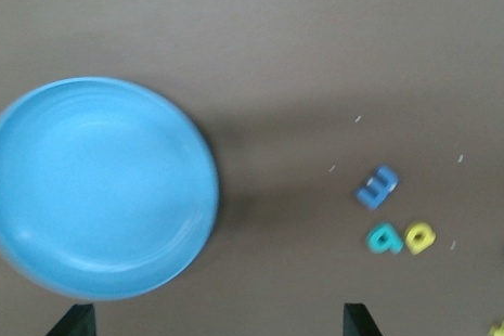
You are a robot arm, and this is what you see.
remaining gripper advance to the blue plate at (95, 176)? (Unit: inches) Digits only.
8.2
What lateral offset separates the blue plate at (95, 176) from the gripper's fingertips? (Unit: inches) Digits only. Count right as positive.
-4.9
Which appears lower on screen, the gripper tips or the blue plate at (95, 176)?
the gripper tips
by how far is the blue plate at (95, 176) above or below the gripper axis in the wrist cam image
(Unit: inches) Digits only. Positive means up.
1.0
